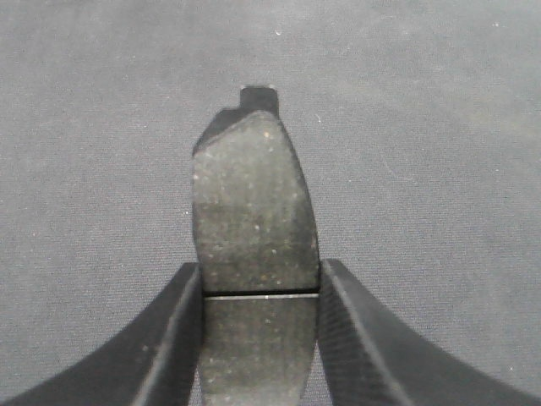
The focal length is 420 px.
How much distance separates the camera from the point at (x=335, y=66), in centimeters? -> It's about 46.7 centimeters away.
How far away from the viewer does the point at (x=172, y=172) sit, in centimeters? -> Its depth is about 39.4 centimeters.
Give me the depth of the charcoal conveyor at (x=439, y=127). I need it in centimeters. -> The charcoal conveyor at (x=439, y=127) sits about 42.5 centimeters away.
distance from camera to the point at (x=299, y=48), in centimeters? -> That's 48.1 centimeters.
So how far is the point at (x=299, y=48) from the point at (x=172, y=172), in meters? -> It's about 0.213 meters.
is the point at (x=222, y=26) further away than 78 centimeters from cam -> No.
